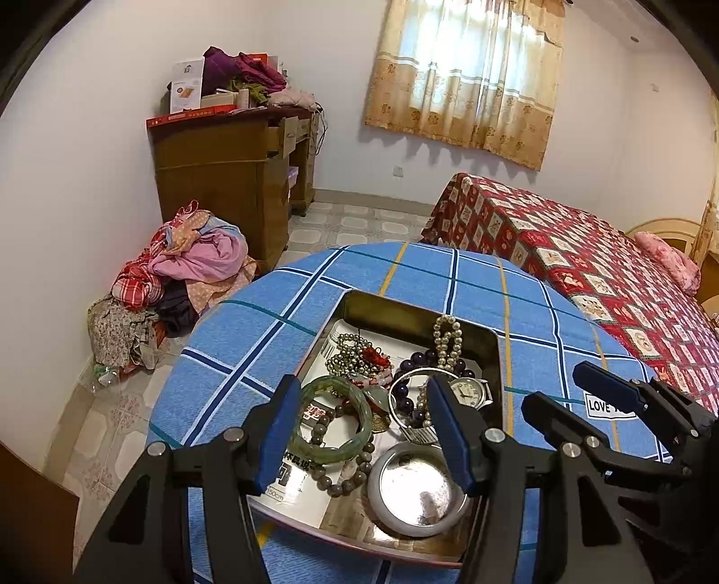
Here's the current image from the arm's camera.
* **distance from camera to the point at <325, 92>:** 156 cm
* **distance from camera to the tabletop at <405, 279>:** 34 cm
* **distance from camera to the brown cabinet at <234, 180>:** 94 cm
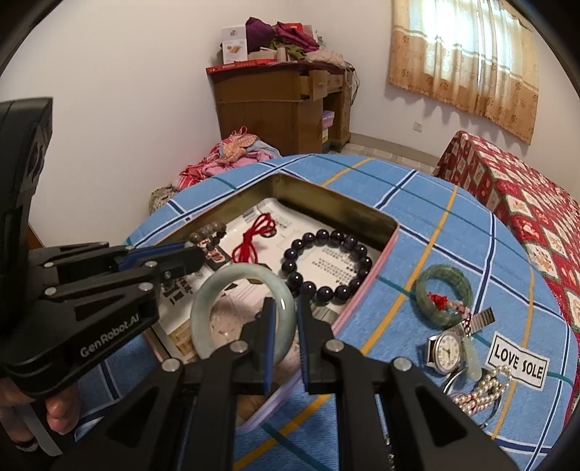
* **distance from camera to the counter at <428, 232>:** 22 cm
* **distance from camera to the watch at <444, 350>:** 12 cm
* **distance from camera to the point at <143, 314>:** 8 cm
